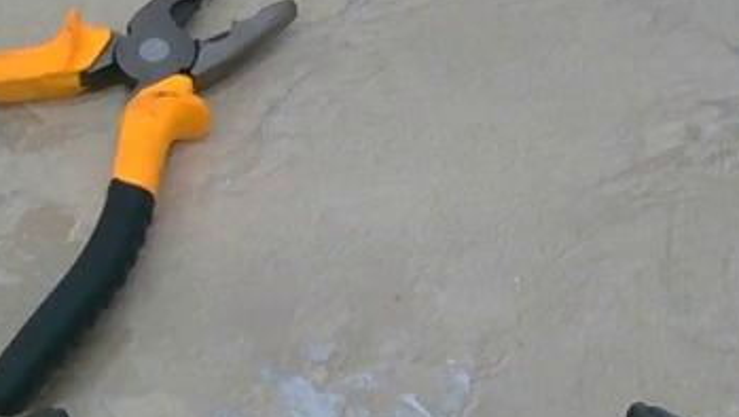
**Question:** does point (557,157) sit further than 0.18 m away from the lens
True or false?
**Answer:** True.

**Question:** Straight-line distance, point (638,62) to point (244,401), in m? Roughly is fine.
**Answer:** 0.15 m.

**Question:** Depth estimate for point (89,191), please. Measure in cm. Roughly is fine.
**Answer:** 23 cm.

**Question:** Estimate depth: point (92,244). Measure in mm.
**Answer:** 208 mm.

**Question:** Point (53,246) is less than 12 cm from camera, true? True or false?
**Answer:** False.

